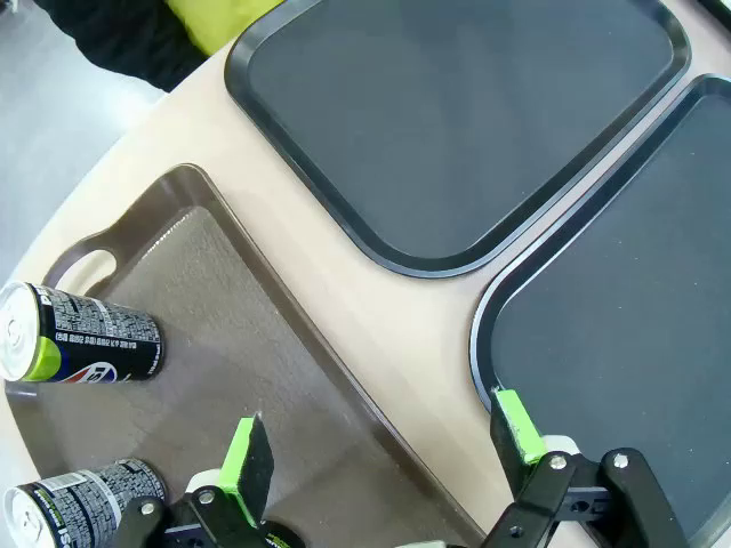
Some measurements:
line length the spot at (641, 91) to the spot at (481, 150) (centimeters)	14.7
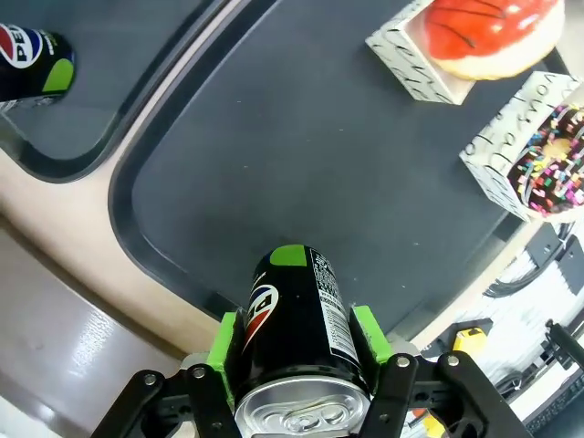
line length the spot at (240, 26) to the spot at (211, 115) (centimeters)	5.9
